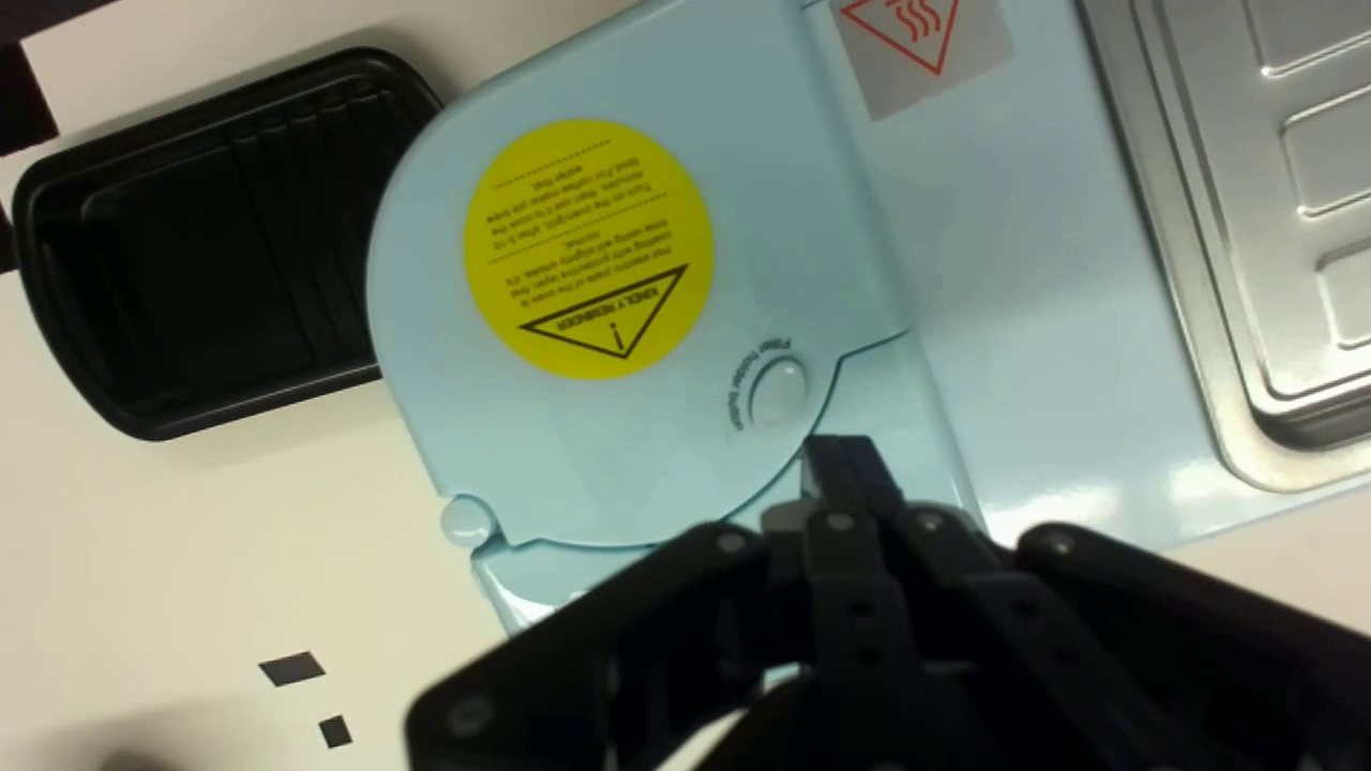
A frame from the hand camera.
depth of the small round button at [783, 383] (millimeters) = 198
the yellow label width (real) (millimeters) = 64
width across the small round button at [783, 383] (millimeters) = 14
